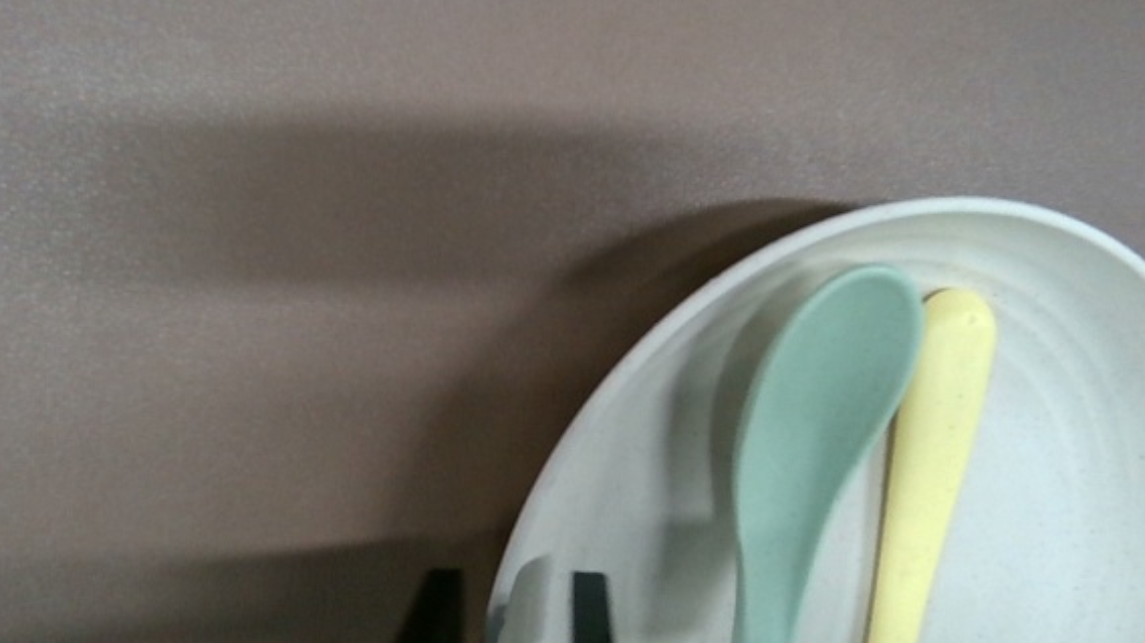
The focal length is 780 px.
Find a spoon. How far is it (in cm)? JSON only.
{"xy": [833, 373], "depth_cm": 16.7}
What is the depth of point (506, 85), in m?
0.152
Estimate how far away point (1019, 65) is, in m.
0.183
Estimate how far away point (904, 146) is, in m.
0.179
